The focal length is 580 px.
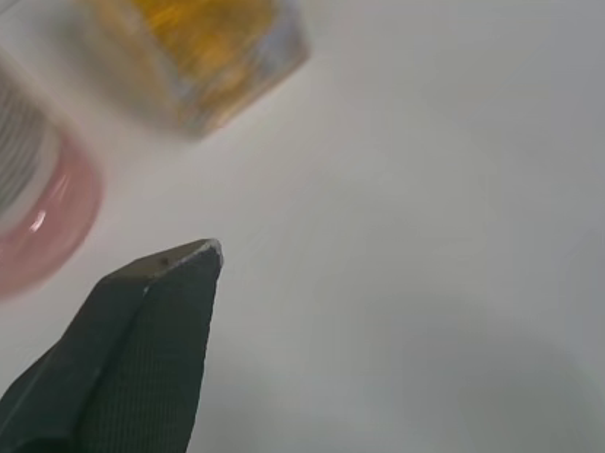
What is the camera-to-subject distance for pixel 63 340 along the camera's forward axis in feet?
0.23

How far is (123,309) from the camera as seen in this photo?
0.07 metres

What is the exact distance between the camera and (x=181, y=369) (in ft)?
0.28

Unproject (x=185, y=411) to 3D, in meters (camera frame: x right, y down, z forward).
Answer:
(-0.017, 0.027, 0.087)

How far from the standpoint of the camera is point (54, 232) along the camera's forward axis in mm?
177

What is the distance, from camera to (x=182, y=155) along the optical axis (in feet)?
0.68

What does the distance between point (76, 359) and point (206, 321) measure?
0.105 ft

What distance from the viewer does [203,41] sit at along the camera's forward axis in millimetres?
175

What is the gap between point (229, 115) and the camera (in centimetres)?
19.8

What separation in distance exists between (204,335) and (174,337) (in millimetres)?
14

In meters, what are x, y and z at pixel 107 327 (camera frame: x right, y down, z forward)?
(-0.022, 0.012, 0.070)

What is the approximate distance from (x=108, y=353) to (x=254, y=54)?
0.470 feet

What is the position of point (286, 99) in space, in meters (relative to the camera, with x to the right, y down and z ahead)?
(-0.006, -0.047, 0.211)

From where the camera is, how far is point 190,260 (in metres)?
0.09

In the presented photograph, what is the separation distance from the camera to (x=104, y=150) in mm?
215
